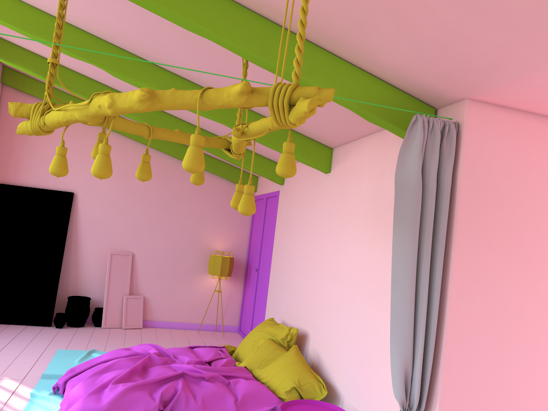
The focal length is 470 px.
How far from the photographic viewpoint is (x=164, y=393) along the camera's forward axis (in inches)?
163

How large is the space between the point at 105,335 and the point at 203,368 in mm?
3321

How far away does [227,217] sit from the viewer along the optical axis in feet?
29.1

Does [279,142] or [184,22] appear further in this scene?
[279,142]

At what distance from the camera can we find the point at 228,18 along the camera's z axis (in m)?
3.13

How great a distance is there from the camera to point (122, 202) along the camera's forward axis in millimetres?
8355

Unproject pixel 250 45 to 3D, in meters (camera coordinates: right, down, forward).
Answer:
(-0.16, -1.10, 3.17)

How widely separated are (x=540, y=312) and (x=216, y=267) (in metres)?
5.72

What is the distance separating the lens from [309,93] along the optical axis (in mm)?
2066

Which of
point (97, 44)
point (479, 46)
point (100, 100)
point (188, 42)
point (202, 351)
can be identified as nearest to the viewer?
point (100, 100)

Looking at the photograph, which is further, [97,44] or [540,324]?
[97,44]

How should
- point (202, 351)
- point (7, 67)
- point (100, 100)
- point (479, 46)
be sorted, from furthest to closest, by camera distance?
point (7, 67) → point (202, 351) → point (479, 46) → point (100, 100)

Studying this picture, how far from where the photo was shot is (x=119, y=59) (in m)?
4.86

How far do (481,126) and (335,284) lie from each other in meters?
2.30

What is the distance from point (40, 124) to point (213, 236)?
6181mm

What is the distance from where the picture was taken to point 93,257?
323 inches

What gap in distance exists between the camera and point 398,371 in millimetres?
3195

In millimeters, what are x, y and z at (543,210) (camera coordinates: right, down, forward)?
(1932, -3, 3397)

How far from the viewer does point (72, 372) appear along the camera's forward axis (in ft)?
16.2

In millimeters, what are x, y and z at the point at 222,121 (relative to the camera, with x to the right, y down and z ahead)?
(-559, -972, 5137)

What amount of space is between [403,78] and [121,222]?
20.6 feet

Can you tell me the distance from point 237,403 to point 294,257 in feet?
7.81

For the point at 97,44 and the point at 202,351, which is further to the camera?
the point at 202,351
